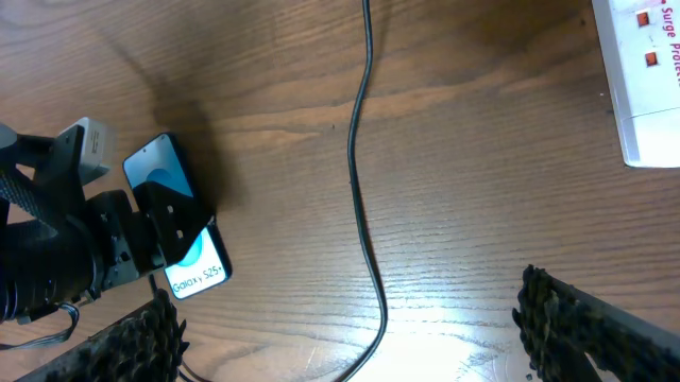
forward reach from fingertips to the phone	0.247 metres
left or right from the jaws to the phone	left
